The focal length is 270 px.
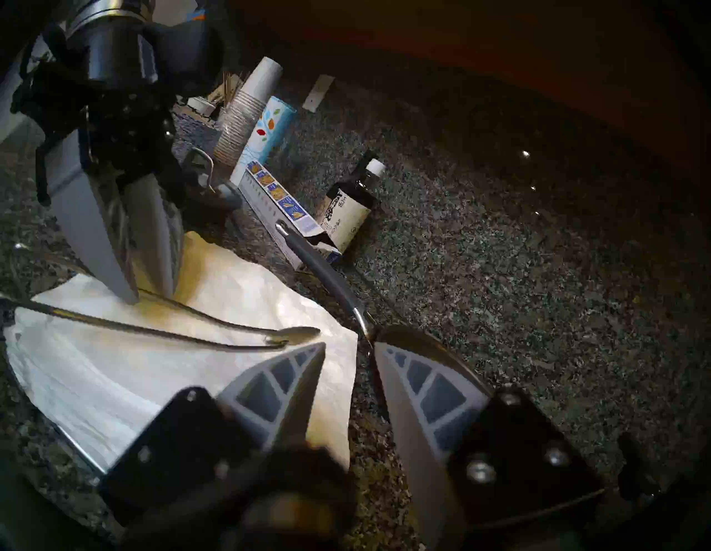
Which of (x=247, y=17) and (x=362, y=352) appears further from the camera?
(x=247, y=17)

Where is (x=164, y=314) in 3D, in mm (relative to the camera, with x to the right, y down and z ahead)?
(-109, 24, 149)

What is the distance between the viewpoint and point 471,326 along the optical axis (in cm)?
42.6

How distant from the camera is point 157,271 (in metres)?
0.15

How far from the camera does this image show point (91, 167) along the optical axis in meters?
0.10

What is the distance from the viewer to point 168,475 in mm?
47

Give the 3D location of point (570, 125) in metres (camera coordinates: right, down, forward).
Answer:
(0.344, -0.231, 0.355)

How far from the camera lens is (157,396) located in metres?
0.11

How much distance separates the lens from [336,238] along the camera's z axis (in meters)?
0.48

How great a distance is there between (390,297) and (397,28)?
540 millimetres

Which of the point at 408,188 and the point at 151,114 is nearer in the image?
the point at 151,114

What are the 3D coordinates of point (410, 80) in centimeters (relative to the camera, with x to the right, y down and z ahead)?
(12.9, -42.0, 54.3)

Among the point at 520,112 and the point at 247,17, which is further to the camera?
the point at 247,17

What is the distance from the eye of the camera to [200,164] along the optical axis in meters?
0.39

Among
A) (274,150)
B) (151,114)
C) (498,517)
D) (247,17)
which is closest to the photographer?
(498,517)

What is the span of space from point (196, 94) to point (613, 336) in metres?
0.51

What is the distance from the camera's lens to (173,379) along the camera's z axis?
11.9cm

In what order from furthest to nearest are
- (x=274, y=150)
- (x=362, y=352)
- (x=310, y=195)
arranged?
(x=310, y=195), (x=274, y=150), (x=362, y=352)

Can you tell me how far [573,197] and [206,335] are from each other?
48.2cm

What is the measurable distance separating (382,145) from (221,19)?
83.2 cm

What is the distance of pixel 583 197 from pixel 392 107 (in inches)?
16.46

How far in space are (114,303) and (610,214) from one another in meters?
0.54

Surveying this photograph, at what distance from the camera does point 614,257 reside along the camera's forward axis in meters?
0.31
